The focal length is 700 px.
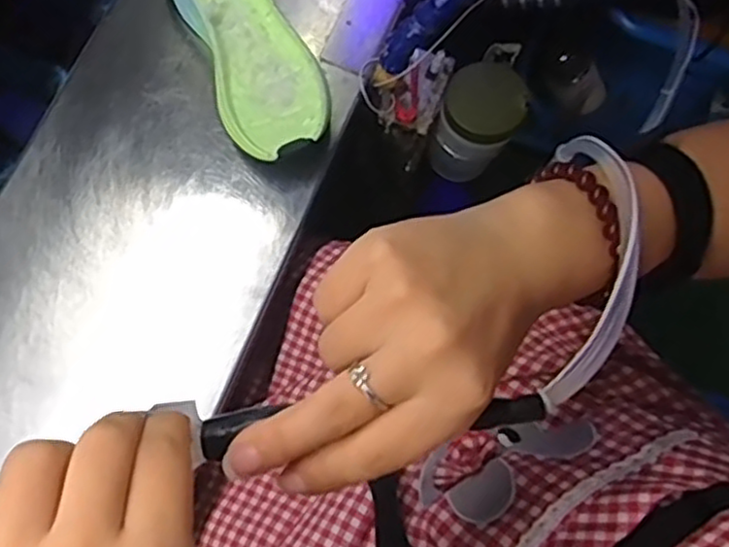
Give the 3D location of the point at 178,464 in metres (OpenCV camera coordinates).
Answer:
(-0.056, 0.057, 0.208)

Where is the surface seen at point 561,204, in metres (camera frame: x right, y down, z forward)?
(0.077, -0.028, 0.282)

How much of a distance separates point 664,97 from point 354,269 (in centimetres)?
40.6

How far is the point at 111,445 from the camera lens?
20.2cm

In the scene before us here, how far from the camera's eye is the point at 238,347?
53.9cm

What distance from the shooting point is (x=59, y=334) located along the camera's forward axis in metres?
0.520

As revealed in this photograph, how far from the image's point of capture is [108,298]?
0.531 metres

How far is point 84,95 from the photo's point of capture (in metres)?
0.569

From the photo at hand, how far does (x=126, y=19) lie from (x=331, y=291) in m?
0.456

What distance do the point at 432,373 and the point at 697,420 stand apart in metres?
0.308

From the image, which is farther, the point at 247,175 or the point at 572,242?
the point at 247,175

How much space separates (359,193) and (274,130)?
0.805 feet

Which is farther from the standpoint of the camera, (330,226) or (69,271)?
(330,226)

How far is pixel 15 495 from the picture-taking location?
18.9cm

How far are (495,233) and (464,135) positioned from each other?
0.388 meters

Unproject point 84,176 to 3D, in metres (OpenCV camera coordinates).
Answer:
(-0.231, -0.080, 0.552)

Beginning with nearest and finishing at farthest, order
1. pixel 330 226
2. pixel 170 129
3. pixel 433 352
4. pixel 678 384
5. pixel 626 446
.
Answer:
pixel 433 352 → pixel 626 446 → pixel 678 384 → pixel 170 129 → pixel 330 226

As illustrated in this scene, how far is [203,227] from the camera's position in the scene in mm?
551

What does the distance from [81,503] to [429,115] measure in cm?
53.5

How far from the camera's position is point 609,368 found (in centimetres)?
49.3

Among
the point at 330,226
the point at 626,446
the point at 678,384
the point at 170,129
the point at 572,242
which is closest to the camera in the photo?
the point at 572,242

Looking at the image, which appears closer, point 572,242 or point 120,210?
point 572,242

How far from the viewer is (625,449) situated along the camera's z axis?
0.430 metres
